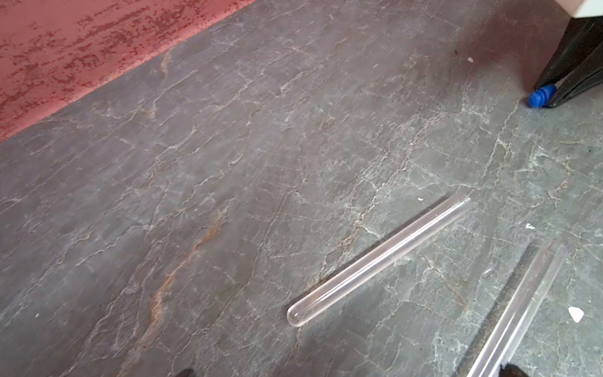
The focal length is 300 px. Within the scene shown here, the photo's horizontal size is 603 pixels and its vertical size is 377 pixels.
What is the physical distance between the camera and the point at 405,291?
0.194 metres

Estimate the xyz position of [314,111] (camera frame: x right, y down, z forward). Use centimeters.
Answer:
(1.6, -7.1, 30.7)

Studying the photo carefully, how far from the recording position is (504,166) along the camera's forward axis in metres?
0.227

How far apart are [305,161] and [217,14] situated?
27.7 cm

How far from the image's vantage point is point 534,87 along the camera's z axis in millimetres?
254

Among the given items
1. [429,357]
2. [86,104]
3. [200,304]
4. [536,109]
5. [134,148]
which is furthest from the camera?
[86,104]

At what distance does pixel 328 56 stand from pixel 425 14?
0.132 metres

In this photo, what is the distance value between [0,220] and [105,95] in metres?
0.153

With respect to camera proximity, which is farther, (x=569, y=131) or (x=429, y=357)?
(x=569, y=131)

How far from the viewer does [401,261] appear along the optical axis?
20.6cm

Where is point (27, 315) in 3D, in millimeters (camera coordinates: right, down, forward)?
(-198, 89, 252)

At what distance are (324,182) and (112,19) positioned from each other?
0.317 m

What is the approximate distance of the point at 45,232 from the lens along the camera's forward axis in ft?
0.961

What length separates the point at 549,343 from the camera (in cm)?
15.6

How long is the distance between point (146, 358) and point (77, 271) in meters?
0.099

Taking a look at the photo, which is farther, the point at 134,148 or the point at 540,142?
the point at 134,148

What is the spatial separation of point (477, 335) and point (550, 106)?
208 mm

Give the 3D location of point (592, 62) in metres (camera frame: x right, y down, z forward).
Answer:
(0.228, -0.093, 0.209)

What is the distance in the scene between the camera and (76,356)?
22.5 cm

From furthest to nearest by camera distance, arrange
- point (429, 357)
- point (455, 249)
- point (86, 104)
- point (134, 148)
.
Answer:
point (86, 104), point (134, 148), point (455, 249), point (429, 357)

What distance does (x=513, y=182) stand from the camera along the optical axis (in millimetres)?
218

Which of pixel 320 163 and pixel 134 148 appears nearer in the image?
pixel 320 163

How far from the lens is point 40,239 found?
0.953 feet
